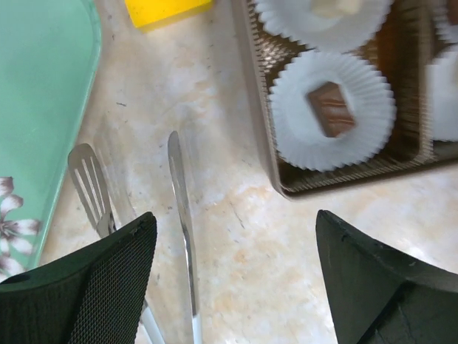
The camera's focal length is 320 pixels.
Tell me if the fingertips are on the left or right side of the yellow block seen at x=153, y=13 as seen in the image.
right
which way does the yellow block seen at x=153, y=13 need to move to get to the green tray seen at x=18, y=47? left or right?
left
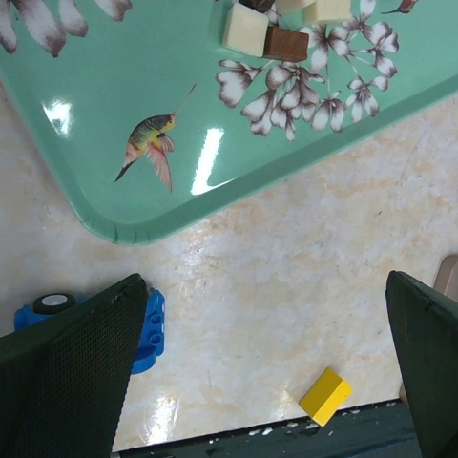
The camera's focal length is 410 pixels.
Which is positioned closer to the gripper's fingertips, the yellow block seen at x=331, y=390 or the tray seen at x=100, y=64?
tray
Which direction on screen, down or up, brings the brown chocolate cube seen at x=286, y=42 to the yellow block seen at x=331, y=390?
down
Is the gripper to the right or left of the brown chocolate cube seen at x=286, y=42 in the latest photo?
left
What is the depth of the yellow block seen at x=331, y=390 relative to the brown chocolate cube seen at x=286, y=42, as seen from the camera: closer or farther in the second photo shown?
farther
